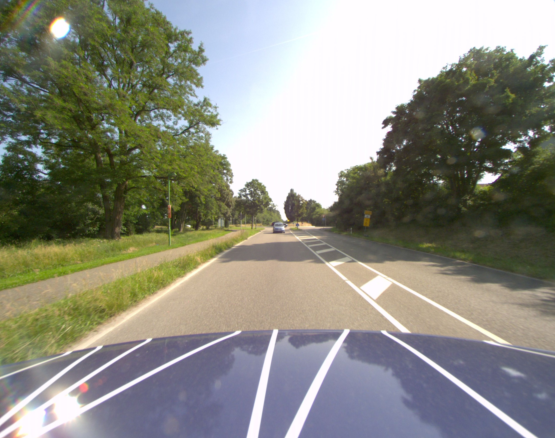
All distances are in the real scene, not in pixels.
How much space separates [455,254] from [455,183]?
7821 millimetres

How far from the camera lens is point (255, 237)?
24552 mm

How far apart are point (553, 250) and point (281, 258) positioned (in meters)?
11.0

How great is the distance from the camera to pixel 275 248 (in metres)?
13.4

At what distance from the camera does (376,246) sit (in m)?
14.6

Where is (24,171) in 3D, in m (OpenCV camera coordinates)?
(-21.93, -4.06, 18.22)

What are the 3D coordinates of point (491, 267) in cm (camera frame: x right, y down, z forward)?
(781, 176, 769)

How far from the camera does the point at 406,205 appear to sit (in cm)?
2378

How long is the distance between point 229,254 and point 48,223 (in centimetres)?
1390

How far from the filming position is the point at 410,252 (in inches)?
469

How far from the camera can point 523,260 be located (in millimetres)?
8529

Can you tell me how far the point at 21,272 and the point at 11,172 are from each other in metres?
18.4

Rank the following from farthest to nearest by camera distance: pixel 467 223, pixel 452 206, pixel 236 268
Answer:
pixel 452 206 > pixel 467 223 > pixel 236 268

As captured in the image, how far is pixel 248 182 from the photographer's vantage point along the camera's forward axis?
41686mm

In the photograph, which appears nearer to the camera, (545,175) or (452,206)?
(545,175)

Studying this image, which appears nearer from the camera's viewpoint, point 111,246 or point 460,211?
point 111,246

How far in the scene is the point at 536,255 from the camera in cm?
879

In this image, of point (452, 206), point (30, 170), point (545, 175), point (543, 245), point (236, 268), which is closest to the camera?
point (236, 268)

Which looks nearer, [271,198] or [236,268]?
[236,268]

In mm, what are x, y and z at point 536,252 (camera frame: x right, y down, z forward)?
(10947, 1406, 8935)

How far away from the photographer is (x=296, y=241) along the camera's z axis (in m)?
17.8

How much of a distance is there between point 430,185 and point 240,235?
69.3ft

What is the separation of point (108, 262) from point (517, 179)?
21463 millimetres
